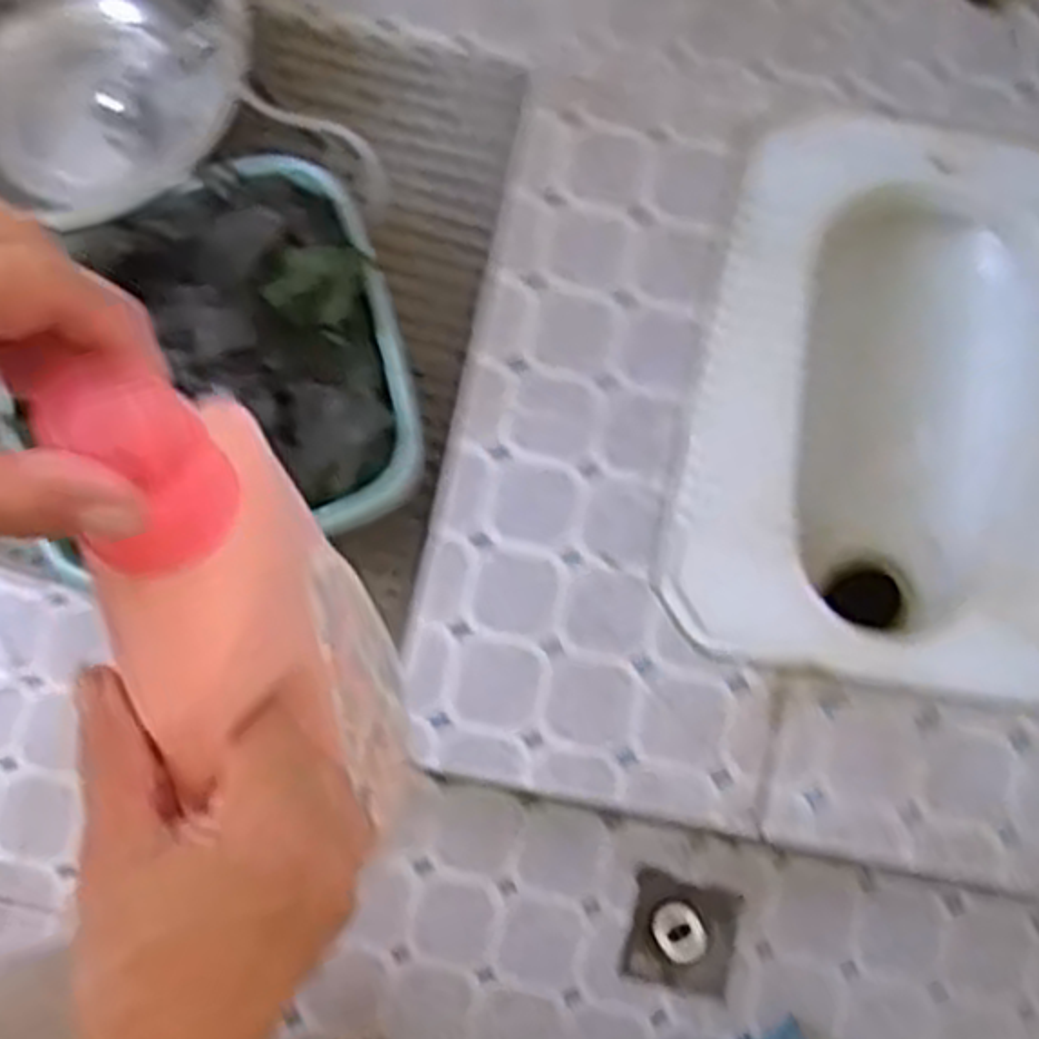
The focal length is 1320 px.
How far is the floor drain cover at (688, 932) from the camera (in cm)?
112.4
